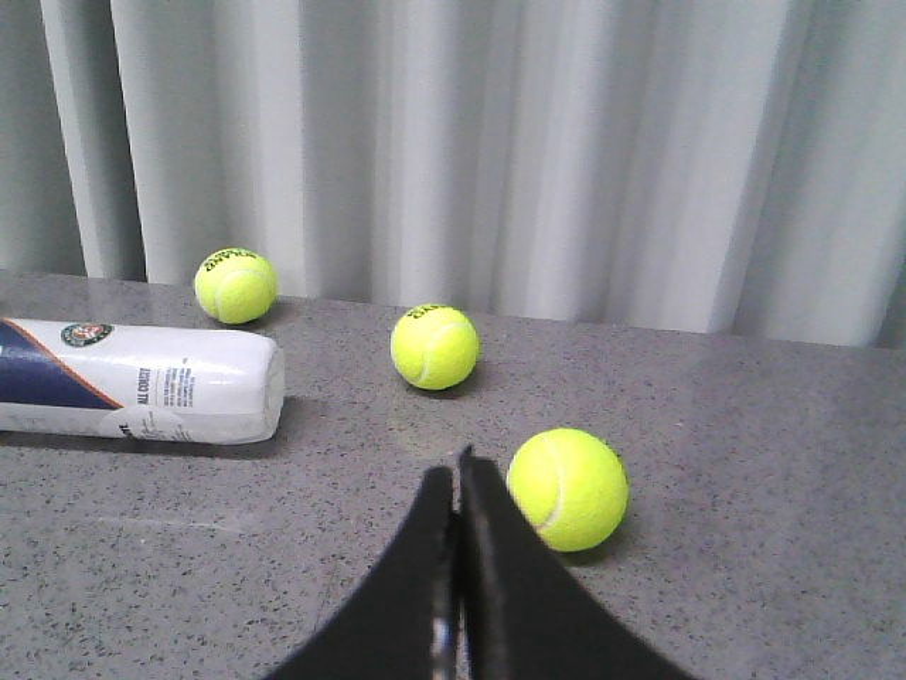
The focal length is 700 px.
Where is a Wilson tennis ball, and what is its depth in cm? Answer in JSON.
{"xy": [568, 482], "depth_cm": 36.9}
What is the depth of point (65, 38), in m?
0.611
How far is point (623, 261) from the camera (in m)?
0.694
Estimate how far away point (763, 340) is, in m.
0.677
